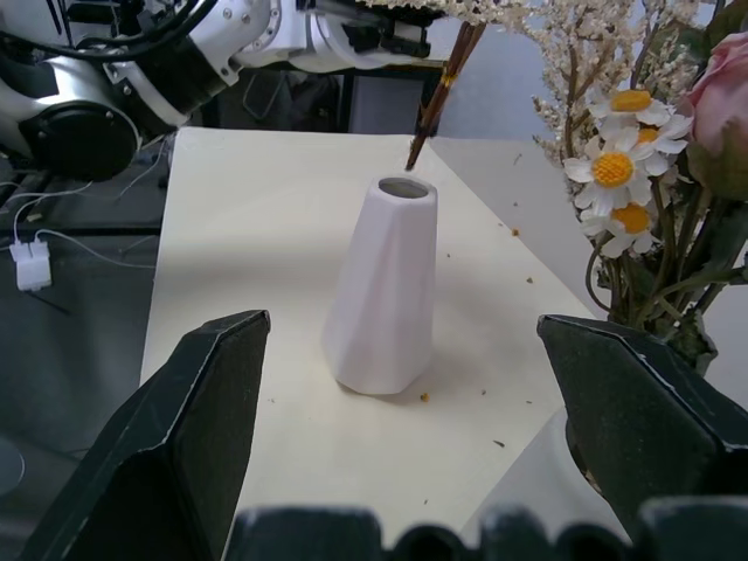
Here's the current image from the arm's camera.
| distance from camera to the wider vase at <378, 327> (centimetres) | 29.4 |
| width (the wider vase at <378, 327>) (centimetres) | 6.2 |
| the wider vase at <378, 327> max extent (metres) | 0.146 |
